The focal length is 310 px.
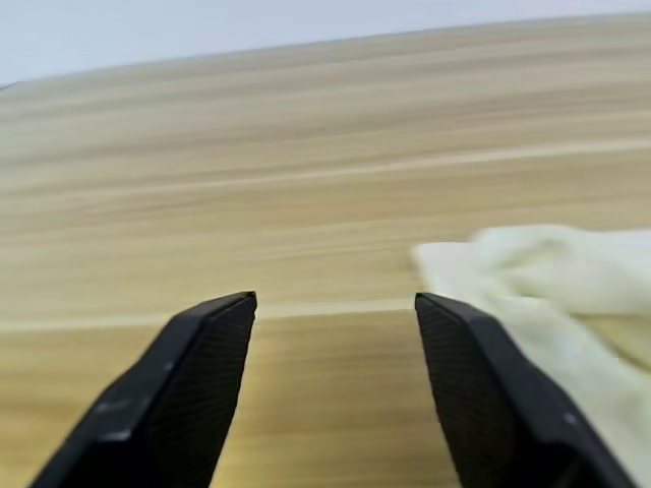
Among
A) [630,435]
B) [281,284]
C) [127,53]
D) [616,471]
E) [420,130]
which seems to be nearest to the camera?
[616,471]

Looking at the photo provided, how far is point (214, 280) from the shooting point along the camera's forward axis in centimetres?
17.1

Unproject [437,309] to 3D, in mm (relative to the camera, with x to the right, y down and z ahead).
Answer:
(29, 12, 83)

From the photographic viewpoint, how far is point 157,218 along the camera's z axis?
214 millimetres

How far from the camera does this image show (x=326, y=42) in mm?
425

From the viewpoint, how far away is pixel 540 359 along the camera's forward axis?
0.120 metres

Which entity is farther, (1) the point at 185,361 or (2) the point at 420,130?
(2) the point at 420,130

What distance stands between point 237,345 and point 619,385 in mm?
140

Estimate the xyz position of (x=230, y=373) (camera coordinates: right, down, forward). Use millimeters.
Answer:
(-27, 29, 82)

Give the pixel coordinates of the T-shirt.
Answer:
(539,286)

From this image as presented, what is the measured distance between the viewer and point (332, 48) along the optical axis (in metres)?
0.410

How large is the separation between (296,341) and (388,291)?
0.167ft

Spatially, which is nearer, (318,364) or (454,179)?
(318,364)

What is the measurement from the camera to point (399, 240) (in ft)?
0.583

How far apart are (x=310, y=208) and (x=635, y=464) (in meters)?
0.189

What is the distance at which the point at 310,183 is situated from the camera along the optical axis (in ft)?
0.744

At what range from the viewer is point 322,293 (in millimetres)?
158

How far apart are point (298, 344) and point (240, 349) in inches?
1.97
